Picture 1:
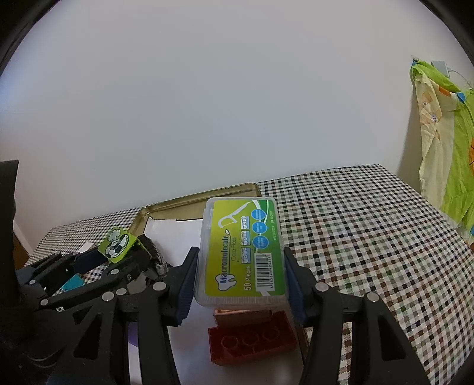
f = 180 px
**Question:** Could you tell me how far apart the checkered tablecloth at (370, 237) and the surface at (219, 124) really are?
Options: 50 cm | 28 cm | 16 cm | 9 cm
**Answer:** 28 cm

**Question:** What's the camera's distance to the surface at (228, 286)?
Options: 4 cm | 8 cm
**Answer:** 8 cm

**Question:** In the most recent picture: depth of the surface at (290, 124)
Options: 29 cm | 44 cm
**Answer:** 29 cm

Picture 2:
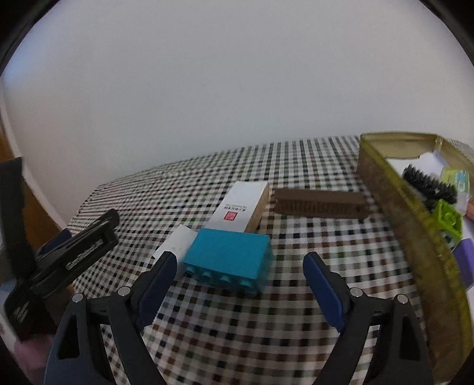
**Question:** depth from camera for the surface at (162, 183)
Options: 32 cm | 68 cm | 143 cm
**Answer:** 32 cm

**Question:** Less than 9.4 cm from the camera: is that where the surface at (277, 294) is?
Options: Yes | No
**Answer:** No

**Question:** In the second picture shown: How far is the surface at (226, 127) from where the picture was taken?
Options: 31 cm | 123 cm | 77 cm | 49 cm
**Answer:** 31 cm

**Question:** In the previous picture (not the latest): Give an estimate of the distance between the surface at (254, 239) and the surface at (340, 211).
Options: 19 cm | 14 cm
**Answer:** 19 cm

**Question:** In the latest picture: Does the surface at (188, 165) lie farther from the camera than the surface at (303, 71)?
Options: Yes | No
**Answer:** Yes

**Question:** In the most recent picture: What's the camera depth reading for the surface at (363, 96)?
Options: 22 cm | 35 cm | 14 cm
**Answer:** 22 cm

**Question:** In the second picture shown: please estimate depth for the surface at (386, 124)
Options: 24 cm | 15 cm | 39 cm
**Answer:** 24 cm

